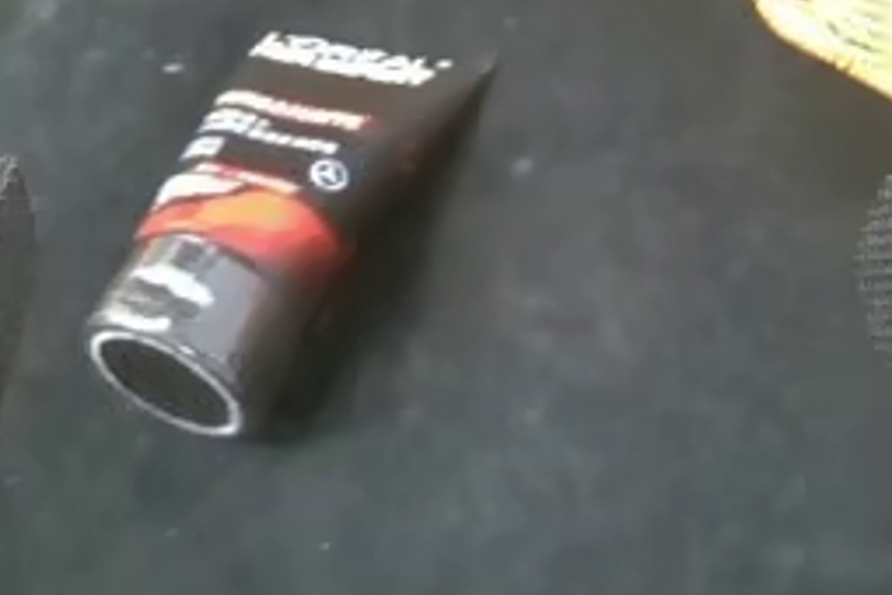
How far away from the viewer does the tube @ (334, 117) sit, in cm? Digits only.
30.4
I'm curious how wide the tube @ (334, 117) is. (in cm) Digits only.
5.2
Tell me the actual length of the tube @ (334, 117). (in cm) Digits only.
12.0
